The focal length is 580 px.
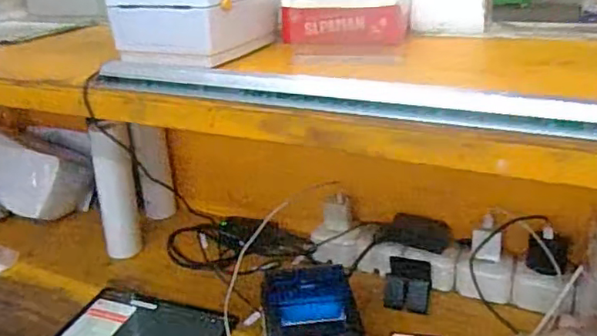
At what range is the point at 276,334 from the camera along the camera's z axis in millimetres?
764

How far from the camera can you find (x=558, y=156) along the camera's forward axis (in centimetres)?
49.9

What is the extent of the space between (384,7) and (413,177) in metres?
0.329

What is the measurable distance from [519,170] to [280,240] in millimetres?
575

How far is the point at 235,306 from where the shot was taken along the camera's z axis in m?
0.947

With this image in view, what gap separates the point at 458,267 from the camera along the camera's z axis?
3.093 ft

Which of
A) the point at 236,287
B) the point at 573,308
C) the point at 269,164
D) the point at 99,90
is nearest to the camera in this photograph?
the point at 99,90

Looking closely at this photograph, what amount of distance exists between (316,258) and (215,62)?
1.279 ft

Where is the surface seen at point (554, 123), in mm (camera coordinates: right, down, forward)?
(224, -41, 530)

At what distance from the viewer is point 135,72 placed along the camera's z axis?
26.99 inches

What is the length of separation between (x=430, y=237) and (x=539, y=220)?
162mm

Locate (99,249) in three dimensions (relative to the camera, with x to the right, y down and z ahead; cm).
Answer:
(-39.1, 15.7, 113.6)

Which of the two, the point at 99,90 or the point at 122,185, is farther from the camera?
the point at 122,185

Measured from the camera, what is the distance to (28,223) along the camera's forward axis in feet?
3.732

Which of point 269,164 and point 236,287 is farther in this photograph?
point 269,164

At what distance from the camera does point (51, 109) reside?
27.92 inches

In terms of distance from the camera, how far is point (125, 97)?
2.177ft

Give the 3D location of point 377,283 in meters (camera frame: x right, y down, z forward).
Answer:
(0.118, 0.174, 0.932)

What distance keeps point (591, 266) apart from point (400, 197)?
29.8 centimetres

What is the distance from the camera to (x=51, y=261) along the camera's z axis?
107.9 cm

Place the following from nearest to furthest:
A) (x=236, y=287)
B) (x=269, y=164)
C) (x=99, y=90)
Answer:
(x=99, y=90) → (x=236, y=287) → (x=269, y=164)

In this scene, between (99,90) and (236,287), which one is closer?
(99,90)

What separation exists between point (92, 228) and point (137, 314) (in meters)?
0.330
